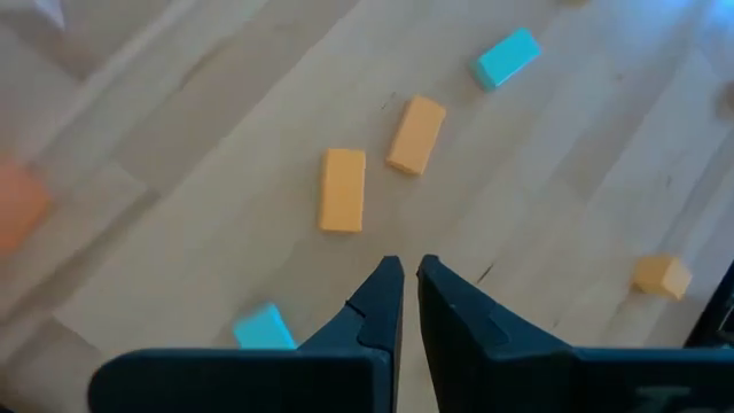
Question: one word, left or right: which side of the light orange block @ (424, 115) is the wood block @ (661, 279) on in the picture?
Answer: Right.

Question: To reach the wood block @ (661, 279), which way would the mint green block @ (513, 53) need to slide across the image, right or left?
Answer: Right.

Question: On screen, is the wood block @ (661, 279) positioned down or up compared with the light orange block @ (424, 115)?
Answer: Down.

Question: The mint green block @ (513, 53) is the goal: which vertical direction on screen gets the light orange block @ (424, 115) there?
Answer: Up.

